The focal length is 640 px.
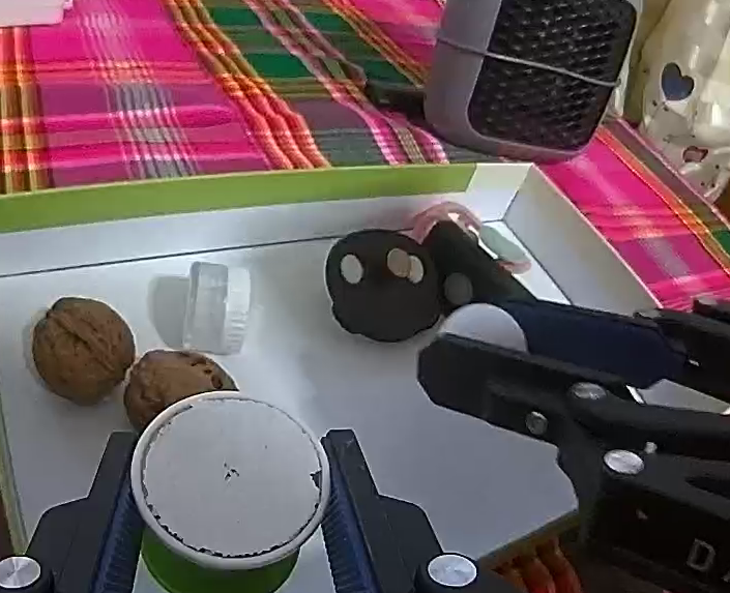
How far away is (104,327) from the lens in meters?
0.164

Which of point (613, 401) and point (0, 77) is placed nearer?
point (613, 401)

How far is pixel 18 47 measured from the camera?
300 millimetres

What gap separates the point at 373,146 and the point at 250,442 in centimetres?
24.0

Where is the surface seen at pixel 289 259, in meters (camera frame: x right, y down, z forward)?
(-0.028, -0.014, 0.240)

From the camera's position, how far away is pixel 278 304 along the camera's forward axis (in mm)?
222

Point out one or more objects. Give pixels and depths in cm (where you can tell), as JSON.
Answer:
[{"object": "small clear container", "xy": [222, 306]}, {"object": "white lid", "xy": [229, 482], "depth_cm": 10.1}]

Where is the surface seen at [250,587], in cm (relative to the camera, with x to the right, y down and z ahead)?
(-1.9, 5.4, 10.8)

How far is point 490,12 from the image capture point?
0.294 meters

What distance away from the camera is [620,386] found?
5.22 inches

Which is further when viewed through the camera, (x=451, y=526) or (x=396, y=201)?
(x=396, y=201)

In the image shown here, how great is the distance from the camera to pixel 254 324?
21.3cm

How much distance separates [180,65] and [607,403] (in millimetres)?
300

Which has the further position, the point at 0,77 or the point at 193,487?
the point at 0,77

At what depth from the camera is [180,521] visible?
0.094m

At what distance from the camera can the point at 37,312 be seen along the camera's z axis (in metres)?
0.185

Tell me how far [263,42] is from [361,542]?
36.4cm

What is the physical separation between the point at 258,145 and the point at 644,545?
0.249 metres
